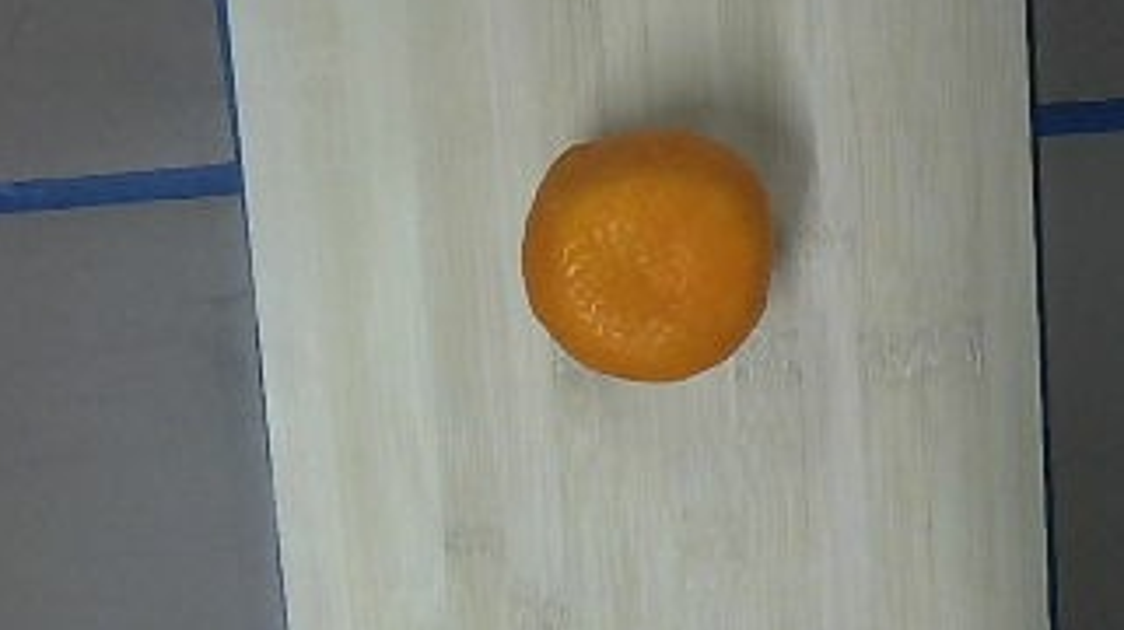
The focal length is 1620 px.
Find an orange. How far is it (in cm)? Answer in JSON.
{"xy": [646, 250], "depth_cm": 43.1}
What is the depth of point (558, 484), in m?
0.504
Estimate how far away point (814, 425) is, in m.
0.500
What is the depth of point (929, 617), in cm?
50.7
